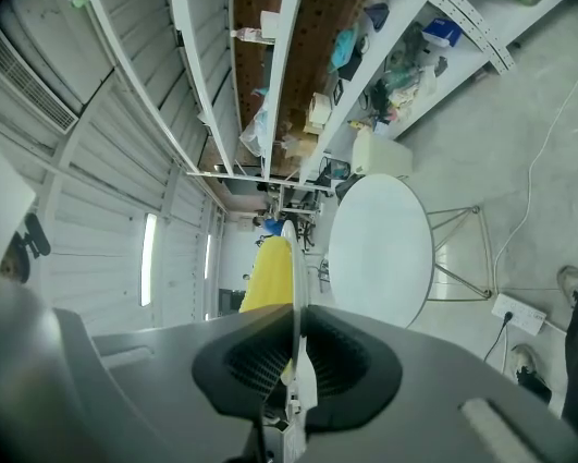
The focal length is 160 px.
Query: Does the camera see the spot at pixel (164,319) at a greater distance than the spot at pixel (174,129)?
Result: yes
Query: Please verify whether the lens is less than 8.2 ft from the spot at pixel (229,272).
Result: no
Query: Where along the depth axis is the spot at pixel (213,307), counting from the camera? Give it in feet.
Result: Depth: 16.1 ft.
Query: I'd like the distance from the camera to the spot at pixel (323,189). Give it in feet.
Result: Looks like 6.4 ft.
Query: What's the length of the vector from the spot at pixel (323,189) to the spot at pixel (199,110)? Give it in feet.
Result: About 5.5 ft.
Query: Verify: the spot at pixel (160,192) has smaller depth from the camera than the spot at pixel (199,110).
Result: no
